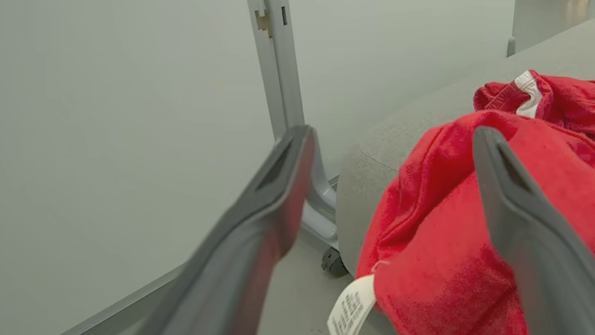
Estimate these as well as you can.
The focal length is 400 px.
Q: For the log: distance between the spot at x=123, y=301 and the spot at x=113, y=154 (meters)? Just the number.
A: 0.269
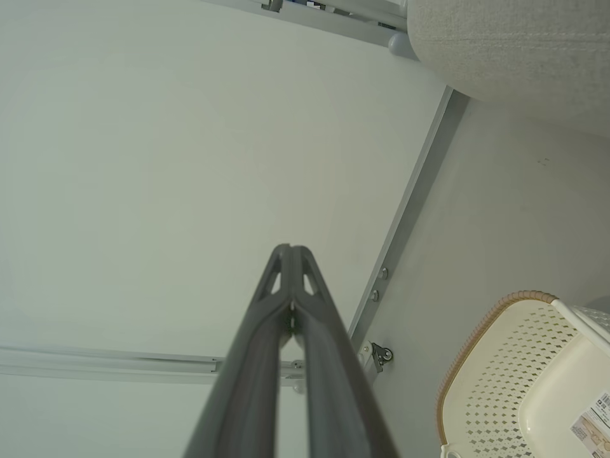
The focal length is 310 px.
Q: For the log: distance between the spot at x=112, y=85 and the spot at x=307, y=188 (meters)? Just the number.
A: 0.442
